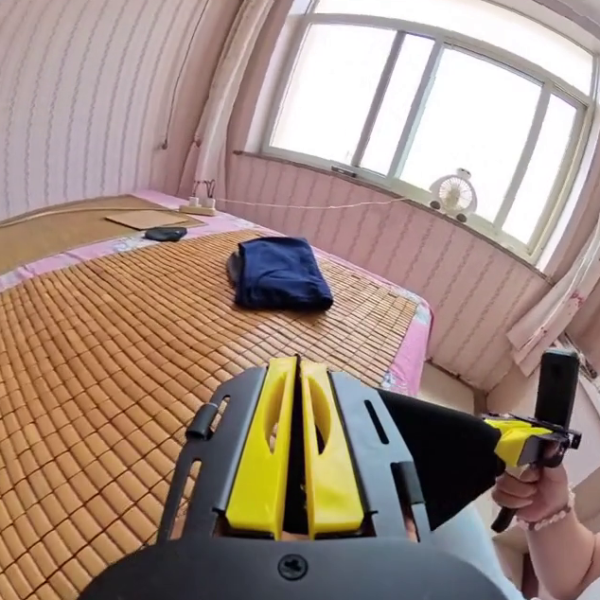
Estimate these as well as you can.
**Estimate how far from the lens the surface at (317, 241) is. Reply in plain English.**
2.09 m, roughly.

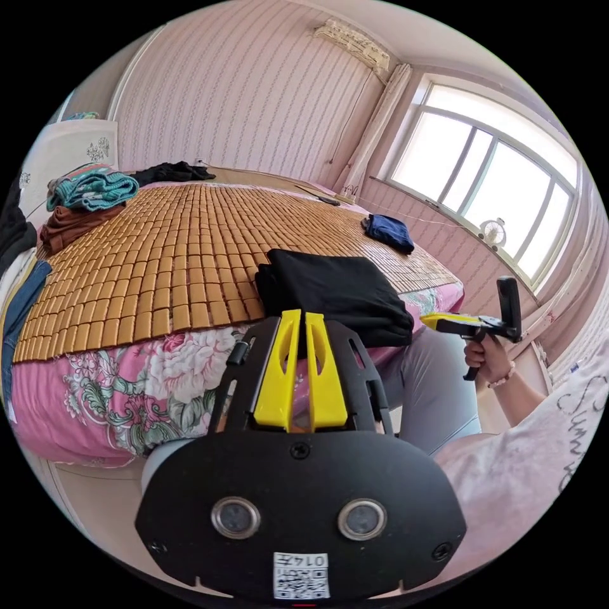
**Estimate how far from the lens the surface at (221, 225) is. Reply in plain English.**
0.46 m, roughly.

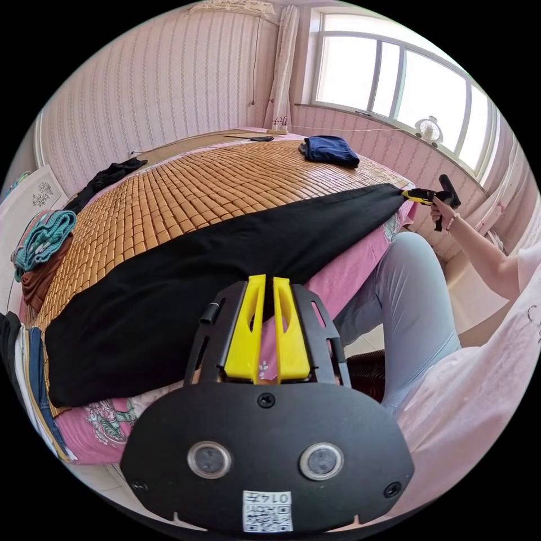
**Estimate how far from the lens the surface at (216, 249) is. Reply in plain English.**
0.25 m, roughly.

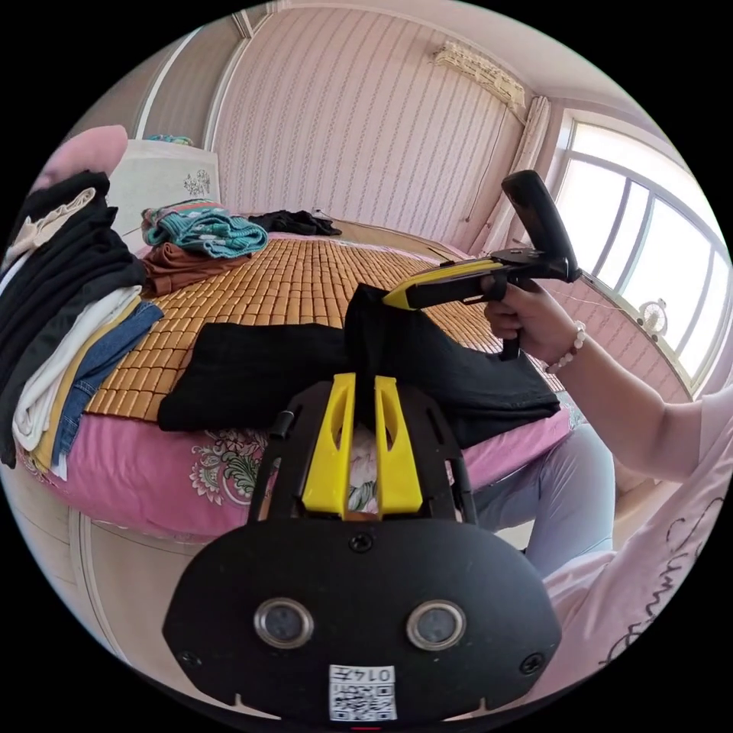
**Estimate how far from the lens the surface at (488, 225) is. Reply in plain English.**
2.05 m, roughly.

